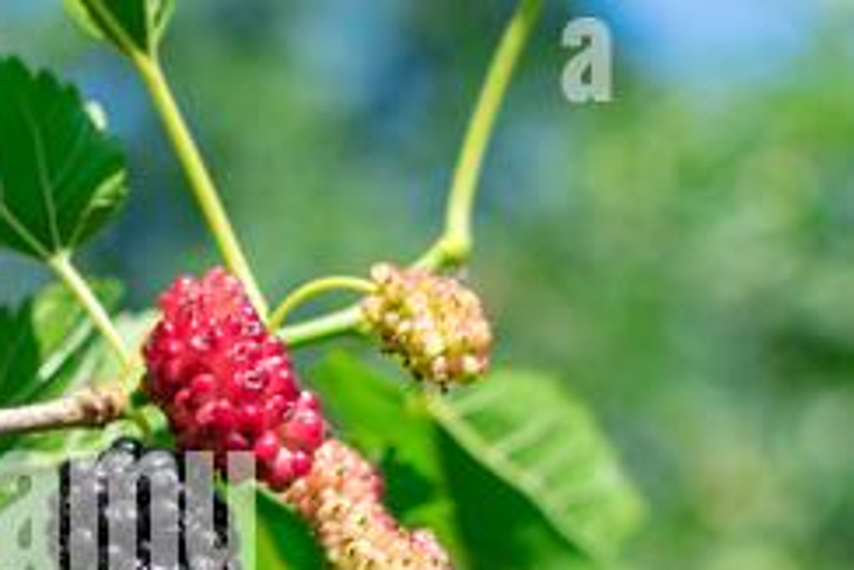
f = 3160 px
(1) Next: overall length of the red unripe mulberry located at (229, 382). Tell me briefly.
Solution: My estimate is 2.0 centimetres.
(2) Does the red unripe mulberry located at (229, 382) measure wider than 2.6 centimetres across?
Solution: no
